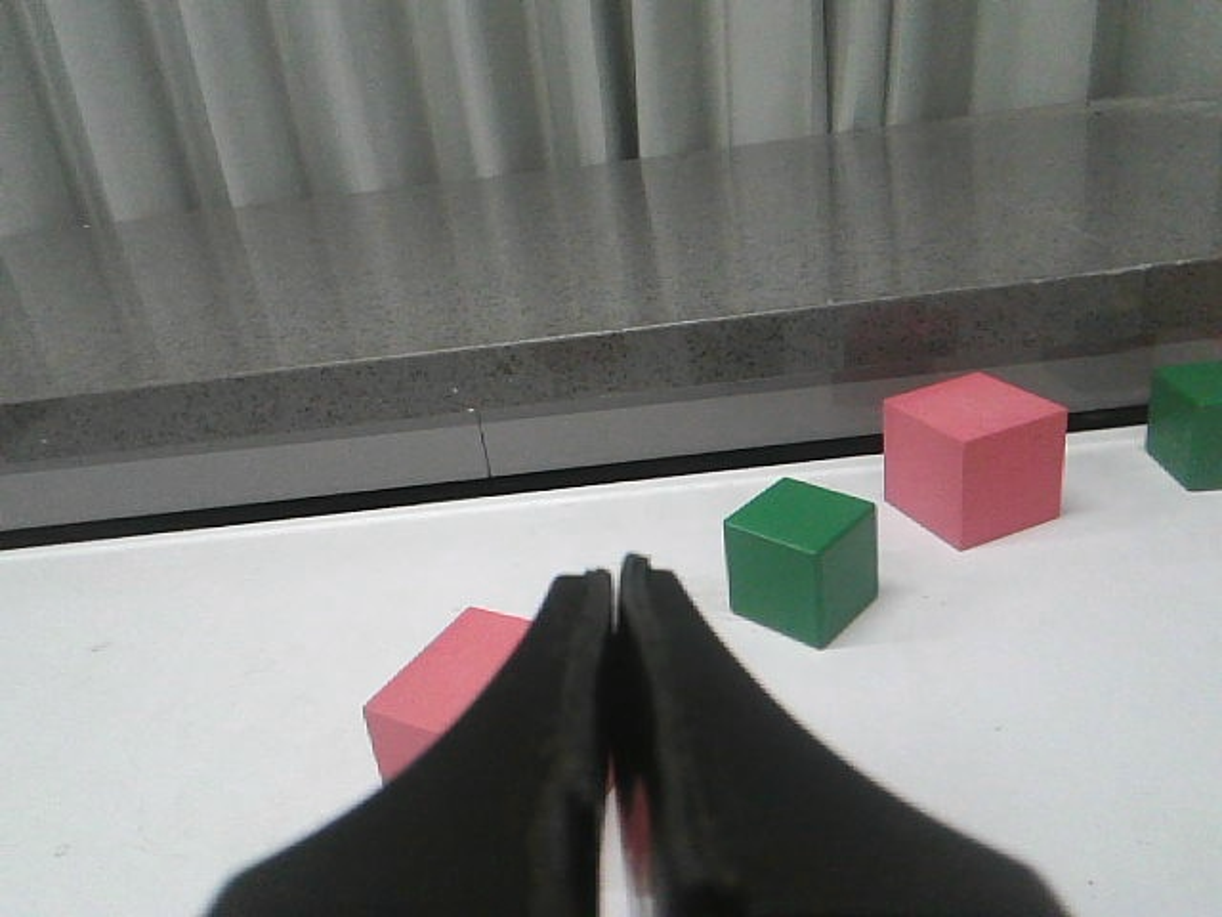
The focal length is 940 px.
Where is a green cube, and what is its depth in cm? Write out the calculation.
Location: (804, 539)
Endpoints: (725, 541), (878, 583)
Apparent span = sqrt((878 - 725)^2 + (583 - 541)^2) = 159 px
True span ≈ 7.1 cm
Depth = focal length * true span / apparent span = 940 * 7.1 / 159 = 42.0 cm
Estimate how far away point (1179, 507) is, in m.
0.457
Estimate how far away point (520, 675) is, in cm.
8.6
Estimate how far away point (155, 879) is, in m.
0.336
